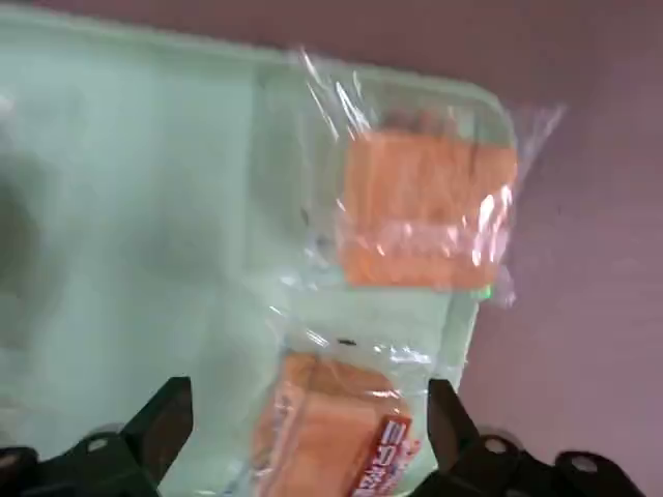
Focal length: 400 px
depth reading for the green tray at (136, 237) = 0.21 metres
true distance the green tray at (136, 237) to the bread pack at (342, 435) = 0.16 metres
the surface at (630, 215) distance from viewpoint = 0.26 metres
farther object (the surface at (462, 357) | the surface at (91, 276)) = the surface at (462, 357)
range the surface at (237, 204) to the surface at (583, 331) = 0.25 metres
the bread pack at (342, 435) camera range = 0.23 metres
